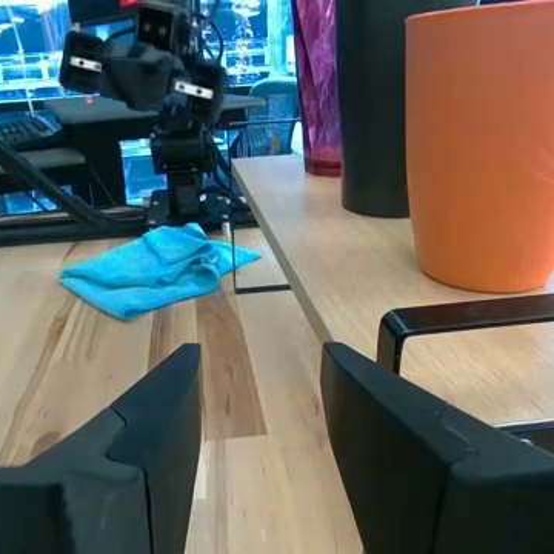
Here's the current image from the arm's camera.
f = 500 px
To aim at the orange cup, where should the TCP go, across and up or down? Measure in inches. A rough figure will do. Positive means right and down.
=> (4, -2)
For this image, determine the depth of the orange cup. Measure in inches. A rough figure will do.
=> 7
